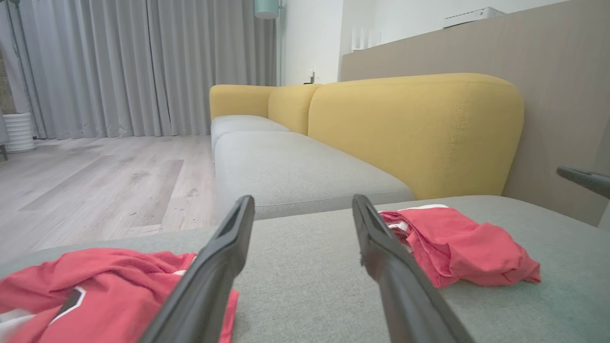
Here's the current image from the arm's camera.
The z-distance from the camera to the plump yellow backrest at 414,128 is 81 cm.
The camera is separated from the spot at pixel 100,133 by 295 cm.
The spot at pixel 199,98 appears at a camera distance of 326 cm.
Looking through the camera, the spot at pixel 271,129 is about 168 cm away.
